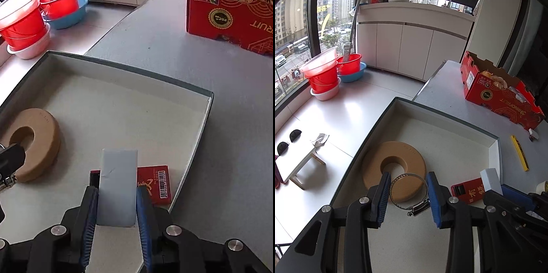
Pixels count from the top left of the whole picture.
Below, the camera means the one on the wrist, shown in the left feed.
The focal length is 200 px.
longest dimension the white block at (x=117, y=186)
It comes to about 1.9 inches.

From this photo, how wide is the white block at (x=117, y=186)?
Around 0.9 inches across.

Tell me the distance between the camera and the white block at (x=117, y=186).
4.7 inches or so.

